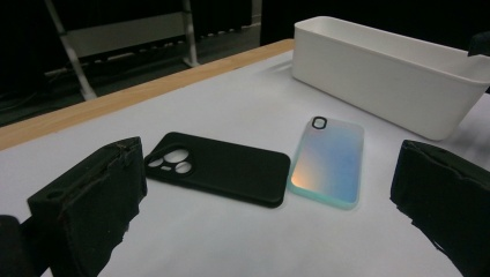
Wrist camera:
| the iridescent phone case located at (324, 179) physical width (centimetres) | 7.7 |
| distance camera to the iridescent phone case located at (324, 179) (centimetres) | 28.2 |
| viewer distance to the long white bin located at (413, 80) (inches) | 12.5 |
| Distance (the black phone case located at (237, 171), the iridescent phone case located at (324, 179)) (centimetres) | 9.8 |
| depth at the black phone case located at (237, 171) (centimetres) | 28.1 |
